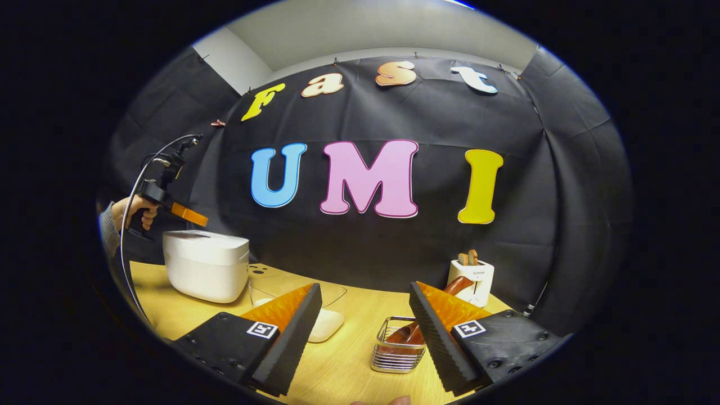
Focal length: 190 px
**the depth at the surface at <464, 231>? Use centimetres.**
56.8 cm

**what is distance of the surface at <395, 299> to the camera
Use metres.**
0.570 m

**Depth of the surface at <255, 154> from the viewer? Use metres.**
0.750 m

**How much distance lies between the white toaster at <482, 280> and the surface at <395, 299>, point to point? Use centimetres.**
31.9 cm

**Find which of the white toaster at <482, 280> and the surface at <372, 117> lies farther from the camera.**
the surface at <372, 117>

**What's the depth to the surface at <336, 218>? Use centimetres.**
67.8 cm

